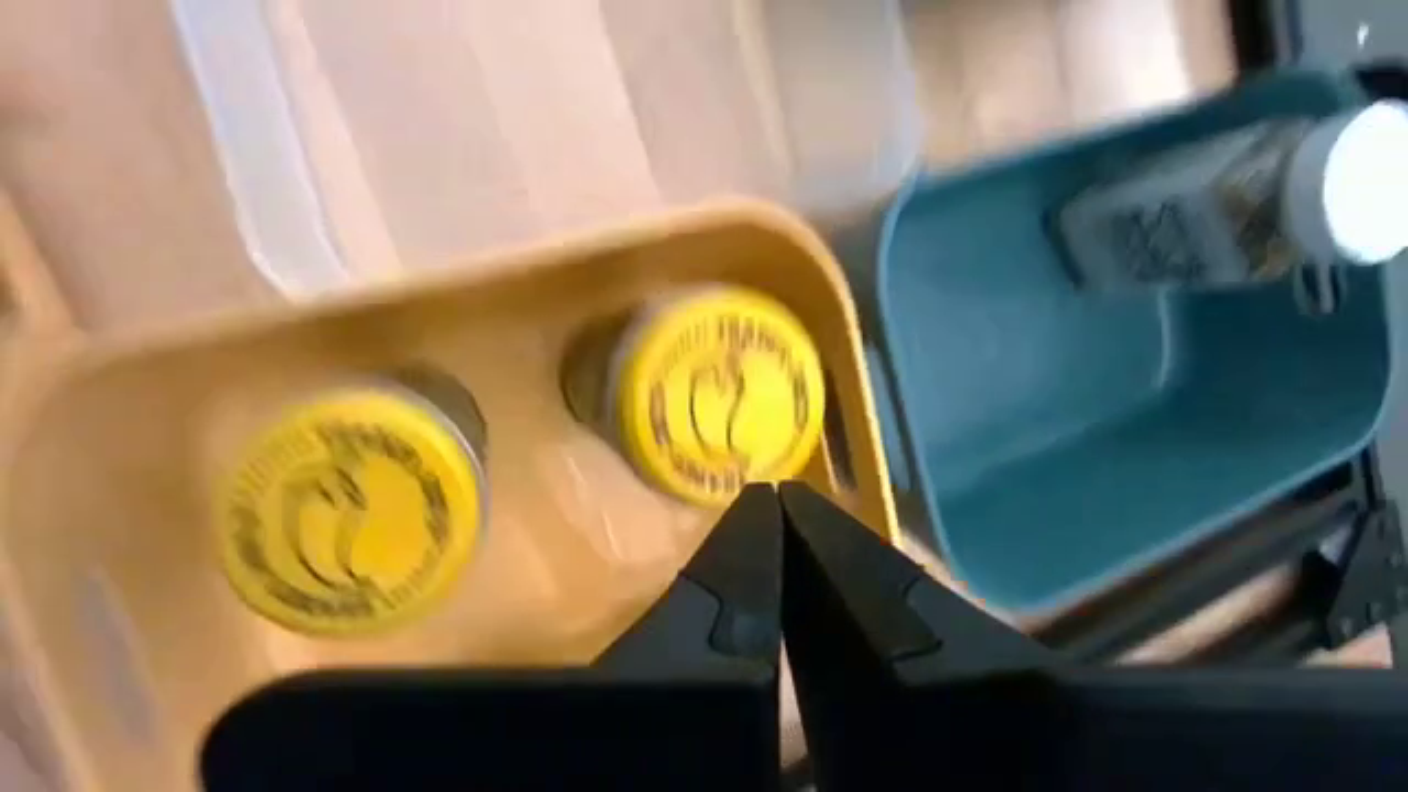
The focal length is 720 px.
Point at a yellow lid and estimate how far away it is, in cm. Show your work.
Position in the image: (348, 498)
Opposite edges: (304, 404), (395, 624)
Apparent size = √((395 - 304)² + (624 - 404)²) = 238 px
Physical size ≈ 4.7 cm
Depth = focal length · physical size / apparent size = 720 · 4.7 / 238 = 14.2 cm
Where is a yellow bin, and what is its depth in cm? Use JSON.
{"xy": [144, 645], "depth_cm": 18.4}
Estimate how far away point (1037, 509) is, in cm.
28.0
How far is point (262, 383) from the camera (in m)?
0.231
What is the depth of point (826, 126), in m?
0.282
